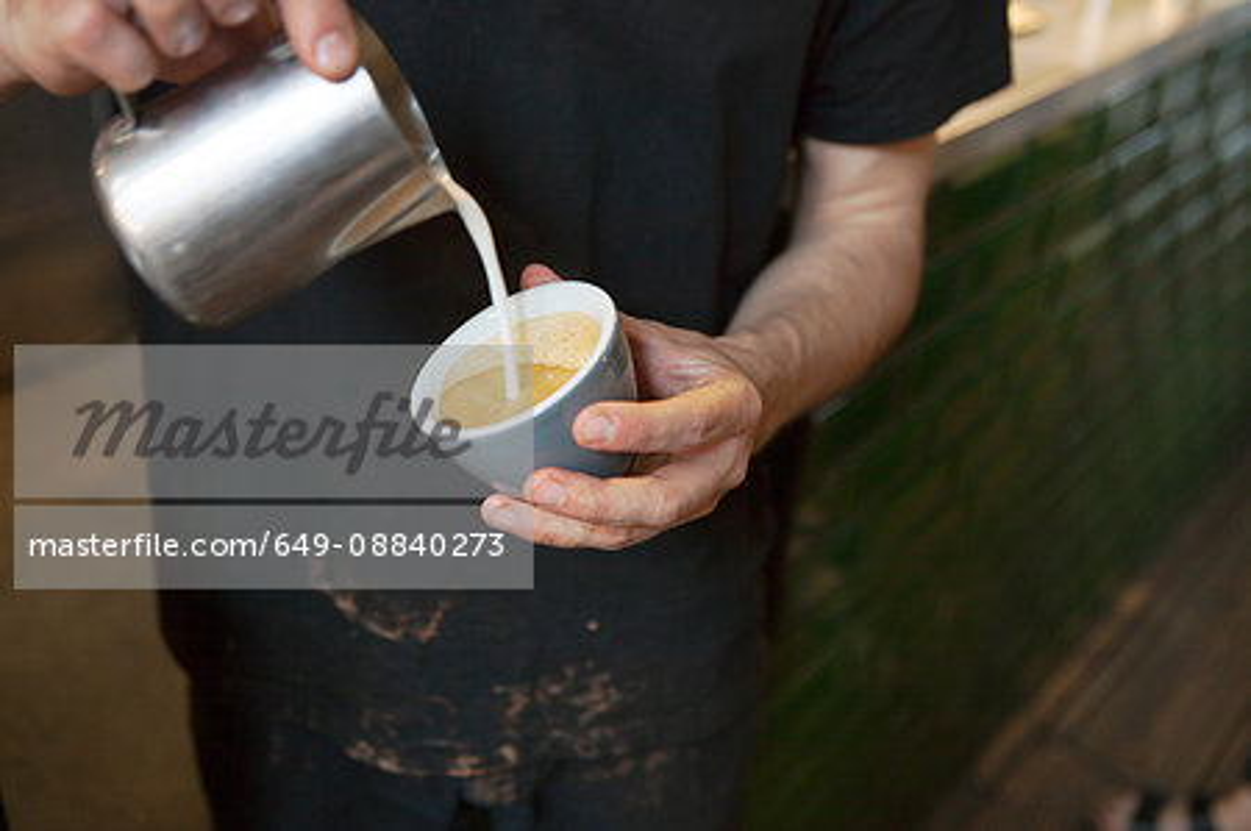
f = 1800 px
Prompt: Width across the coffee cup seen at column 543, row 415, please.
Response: 8 cm

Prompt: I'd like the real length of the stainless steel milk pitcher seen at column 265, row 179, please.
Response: It measures roughly 12 cm.

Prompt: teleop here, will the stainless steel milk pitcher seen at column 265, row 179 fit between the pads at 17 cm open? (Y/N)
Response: Y.

